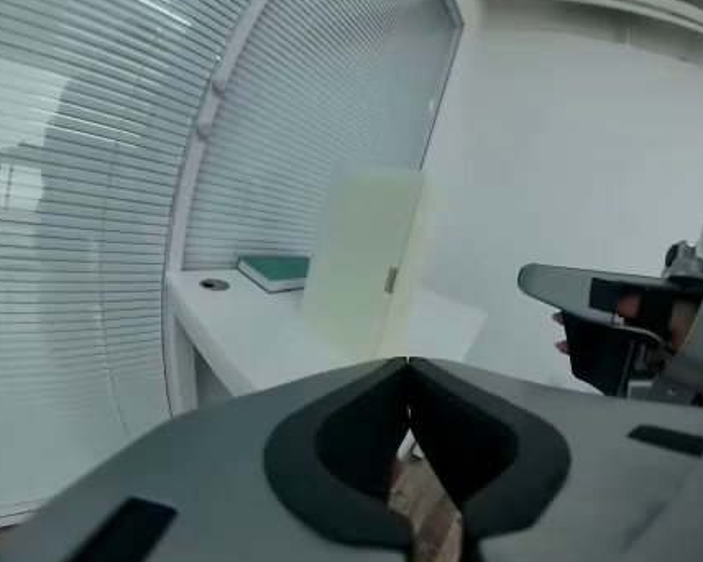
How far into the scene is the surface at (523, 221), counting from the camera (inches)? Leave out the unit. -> 45.0
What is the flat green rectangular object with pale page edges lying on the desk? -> A book
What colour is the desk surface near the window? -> White
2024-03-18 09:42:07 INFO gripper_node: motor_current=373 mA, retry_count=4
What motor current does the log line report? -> The log line reports a motor current of 373 mA.
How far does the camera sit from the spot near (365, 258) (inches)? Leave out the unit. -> 15.6
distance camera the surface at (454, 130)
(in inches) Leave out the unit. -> 49.3
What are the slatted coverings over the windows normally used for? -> They are used to control light and give privacy.
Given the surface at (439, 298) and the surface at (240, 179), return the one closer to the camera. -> surface at (240, 179)
